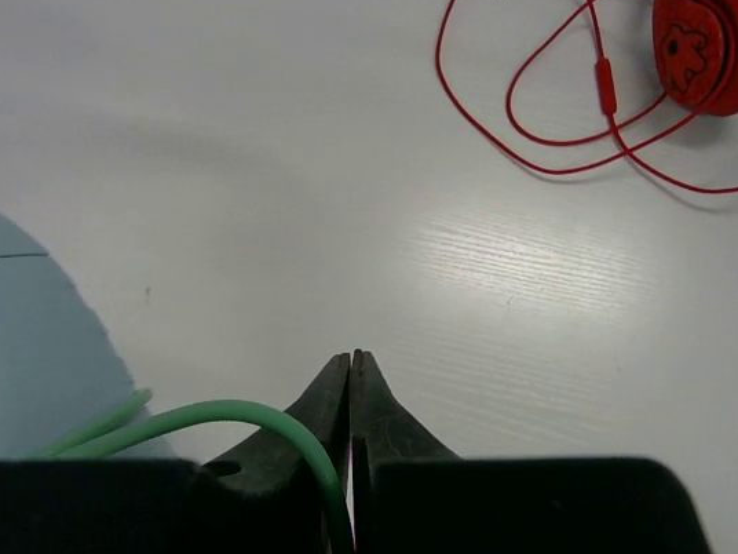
Input: how far away is the spot at (322, 460) from the camera in this shot
Output: About 0.078 metres.
Input: I'd like the distance from the camera to the spot at (501, 36).
Output: About 0.402 metres.
Input: What depth does the camera see the spot at (249, 331) at?
Output: About 0.368 metres.
Input: Estimate the distance from the camera to the spot at (382, 17).
Output: About 0.411 metres.
Input: distance from camera to the spot at (303, 31)?
Output: About 0.412 metres.
